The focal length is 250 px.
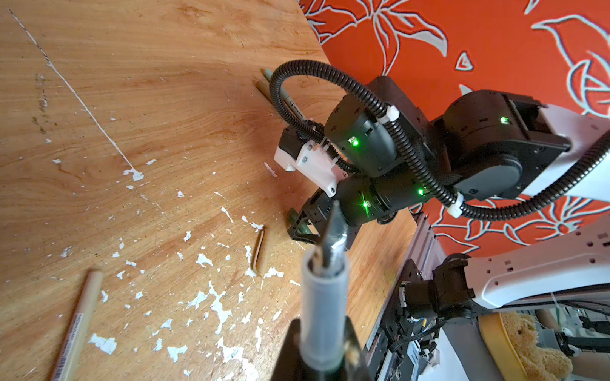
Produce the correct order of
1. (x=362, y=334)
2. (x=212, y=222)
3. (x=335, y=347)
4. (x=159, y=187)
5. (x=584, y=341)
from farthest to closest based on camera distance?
(x=584, y=341) > (x=362, y=334) > (x=212, y=222) > (x=159, y=187) > (x=335, y=347)

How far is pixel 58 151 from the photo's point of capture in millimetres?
232

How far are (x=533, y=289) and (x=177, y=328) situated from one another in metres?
0.445

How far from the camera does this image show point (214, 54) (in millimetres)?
398

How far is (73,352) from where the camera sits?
0.193m

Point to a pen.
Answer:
(325, 282)

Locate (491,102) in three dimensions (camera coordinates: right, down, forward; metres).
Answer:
(0.160, -0.071, 0.211)

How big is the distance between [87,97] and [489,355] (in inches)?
39.66

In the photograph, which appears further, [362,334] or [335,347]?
[362,334]

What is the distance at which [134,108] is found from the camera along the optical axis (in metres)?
0.289

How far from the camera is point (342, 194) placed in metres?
0.293

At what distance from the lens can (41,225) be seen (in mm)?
210

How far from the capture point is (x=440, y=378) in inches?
19.79

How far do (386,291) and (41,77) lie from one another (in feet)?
1.780

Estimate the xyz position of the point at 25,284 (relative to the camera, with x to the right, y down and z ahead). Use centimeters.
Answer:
(-20.2, 6.4, 19.4)

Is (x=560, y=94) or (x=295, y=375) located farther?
(x=560, y=94)

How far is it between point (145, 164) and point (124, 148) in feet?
0.077

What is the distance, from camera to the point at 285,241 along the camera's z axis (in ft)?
1.201
